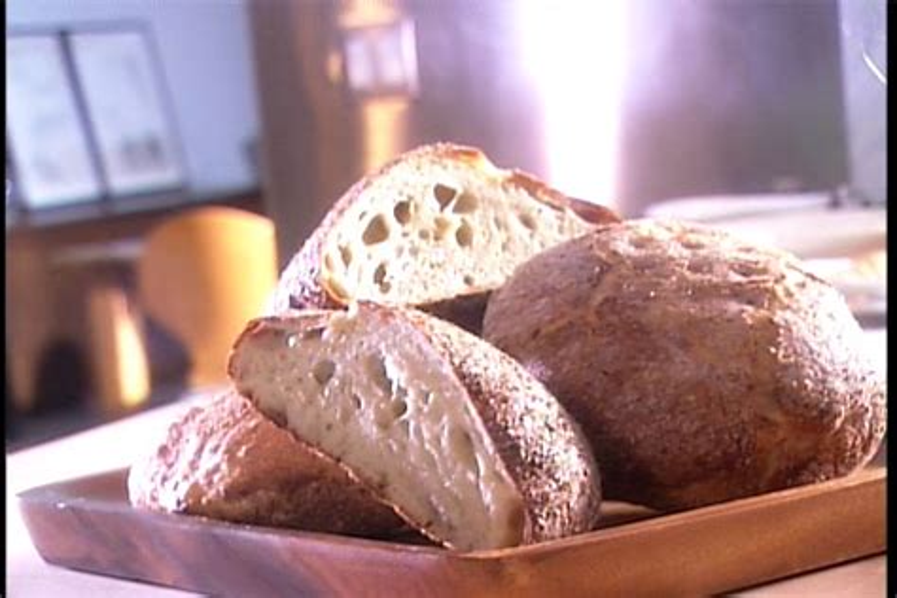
what is distance of the sliced bread half at 426,422 to the camera
(in m) Tell me briefly.
Estimated at 1.31 m.
What's the camera's distance to the surface at 678,464, in m? Tell me briefly.
Around 1.35 m.
What is the Euclidean distance between the round crusty loaf at 693,364 and the sliced bread half at 426,422, in m? Tell me briefly.
Somewhere around 0.14 m.
Work out how far the round crusty loaf at 693,364 is from the camera's viewpoint. (in m) Tell me briefly.
It's roughly 1.35 m from the lens.
Say the depth of the surface at 831,443. (in m) Tell me briefly.
Approximately 1.36 m.
The surface at 349,269 — depth, in m? Tell me briefly.
1.44 m, roughly.
From the camera, how far is the surface at 432,354, in m? Tell me briefly.
The camera is 1.32 m from the surface at 432,354.
What's the as-the-crow-flies distance from the surface at 432,354 to the surface at 349,269, in m? Tell me briefly.
0.14 m or so.
